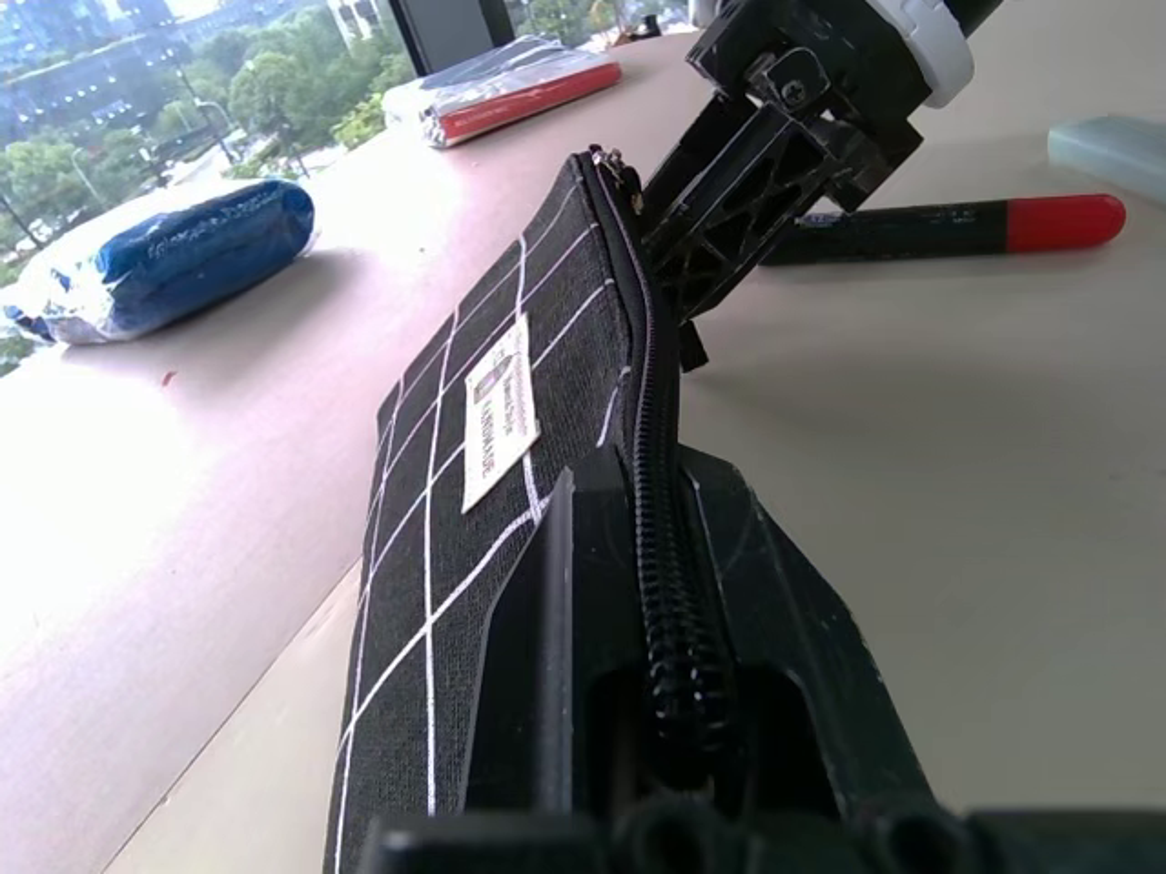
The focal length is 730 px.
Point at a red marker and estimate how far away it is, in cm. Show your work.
Pixel: (1083, 219)
Edges: (942, 206), (945, 255)
Size in pixels = sqrt((945 - 942)**2 + (255 - 206)**2) = 49 px
True size ~ 1.7 cm
Depth = focal length * true size / size in pixels = 730 * 1.7 / 49 = 25.3 cm
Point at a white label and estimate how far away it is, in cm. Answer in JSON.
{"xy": [500, 392], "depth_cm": 16.9}
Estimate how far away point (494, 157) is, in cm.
53.5
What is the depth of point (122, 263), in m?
0.42
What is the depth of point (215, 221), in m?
0.45
